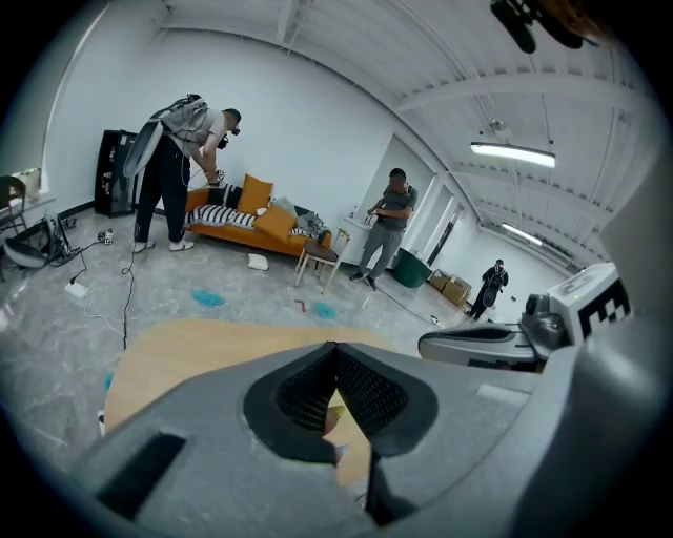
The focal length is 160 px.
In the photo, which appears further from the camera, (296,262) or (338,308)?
(296,262)

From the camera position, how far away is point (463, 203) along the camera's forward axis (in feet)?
12.030

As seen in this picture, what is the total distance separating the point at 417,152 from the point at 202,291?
380.0 centimetres

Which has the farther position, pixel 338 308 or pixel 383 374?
pixel 338 308

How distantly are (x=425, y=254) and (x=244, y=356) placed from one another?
4604mm

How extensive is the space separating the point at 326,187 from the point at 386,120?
153.8cm

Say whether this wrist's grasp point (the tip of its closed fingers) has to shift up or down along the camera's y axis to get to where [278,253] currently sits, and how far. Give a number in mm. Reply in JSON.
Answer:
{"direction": "up", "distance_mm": 204}

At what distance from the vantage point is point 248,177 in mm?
1679

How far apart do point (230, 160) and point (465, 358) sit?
2495 mm

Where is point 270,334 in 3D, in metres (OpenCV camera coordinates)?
(-0.219, 0.233, 0.483)

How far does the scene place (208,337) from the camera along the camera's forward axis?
36.3 cm

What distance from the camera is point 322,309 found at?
4.750ft

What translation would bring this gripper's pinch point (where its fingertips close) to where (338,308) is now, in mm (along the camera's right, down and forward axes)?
(6, 386, 1458)

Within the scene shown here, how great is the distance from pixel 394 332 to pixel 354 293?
0.677 meters

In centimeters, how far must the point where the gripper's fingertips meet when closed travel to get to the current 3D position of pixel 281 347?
44.7

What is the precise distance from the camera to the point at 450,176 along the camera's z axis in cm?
298.0

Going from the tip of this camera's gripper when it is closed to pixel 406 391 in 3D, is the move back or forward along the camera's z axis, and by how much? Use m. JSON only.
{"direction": "back", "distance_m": 0.056}

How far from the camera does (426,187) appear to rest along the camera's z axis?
3030 millimetres

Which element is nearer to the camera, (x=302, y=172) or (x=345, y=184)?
(x=302, y=172)

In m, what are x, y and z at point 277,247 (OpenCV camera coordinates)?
(-0.665, -0.196, 1.711)

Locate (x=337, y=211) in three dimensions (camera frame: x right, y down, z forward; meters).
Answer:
(0.005, -0.847, 2.455)

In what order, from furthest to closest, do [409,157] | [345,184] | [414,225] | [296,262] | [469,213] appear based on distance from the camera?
[469,213]
[414,225]
[409,157]
[345,184]
[296,262]

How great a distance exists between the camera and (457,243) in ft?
14.353

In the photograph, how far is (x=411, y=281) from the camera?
315.8 centimetres

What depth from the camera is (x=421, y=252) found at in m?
4.050

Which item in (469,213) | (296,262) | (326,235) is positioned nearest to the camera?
(326,235)

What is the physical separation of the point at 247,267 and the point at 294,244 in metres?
0.571
